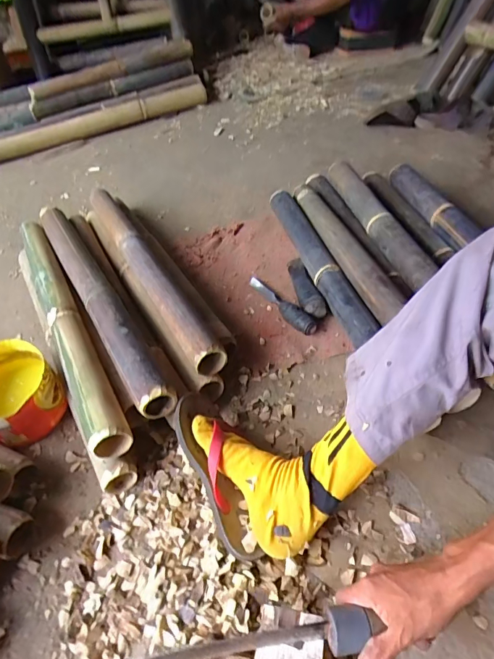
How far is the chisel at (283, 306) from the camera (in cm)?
81.5
